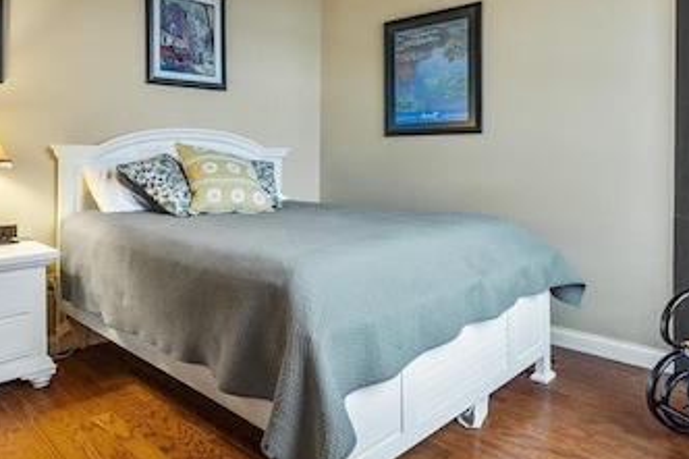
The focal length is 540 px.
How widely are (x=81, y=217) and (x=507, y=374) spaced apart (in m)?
2.27

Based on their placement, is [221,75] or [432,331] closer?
[432,331]

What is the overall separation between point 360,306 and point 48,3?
101 inches

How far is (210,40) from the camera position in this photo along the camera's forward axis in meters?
3.63

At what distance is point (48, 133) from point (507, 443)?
2.75 meters

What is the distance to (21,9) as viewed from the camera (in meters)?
2.81

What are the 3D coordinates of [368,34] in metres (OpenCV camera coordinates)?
(0.18, -1.50, 3.99)

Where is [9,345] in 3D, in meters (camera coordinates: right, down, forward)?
(-1.53, 0.51, 2.60)

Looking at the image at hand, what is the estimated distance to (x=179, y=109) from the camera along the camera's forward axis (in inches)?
140

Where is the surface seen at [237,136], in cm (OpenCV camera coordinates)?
(-76, -69, 386)

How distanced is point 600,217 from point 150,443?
7.99ft

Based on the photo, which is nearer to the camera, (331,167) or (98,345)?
(98,345)

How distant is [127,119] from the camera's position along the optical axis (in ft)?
10.9

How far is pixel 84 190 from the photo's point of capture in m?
3.11

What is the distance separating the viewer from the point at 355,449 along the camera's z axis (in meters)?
1.75

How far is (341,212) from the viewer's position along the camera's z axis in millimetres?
2973

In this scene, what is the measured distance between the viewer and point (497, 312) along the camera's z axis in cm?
222

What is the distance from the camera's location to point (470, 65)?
335 cm

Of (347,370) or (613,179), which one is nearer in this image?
(347,370)

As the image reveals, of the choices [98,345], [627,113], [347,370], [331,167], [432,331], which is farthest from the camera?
[331,167]

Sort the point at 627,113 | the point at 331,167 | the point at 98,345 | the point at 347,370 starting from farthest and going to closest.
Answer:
1. the point at 331,167
2. the point at 98,345
3. the point at 627,113
4. the point at 347,370

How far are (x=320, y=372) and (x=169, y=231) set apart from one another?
1149 millimetres

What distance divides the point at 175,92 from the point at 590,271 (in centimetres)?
276
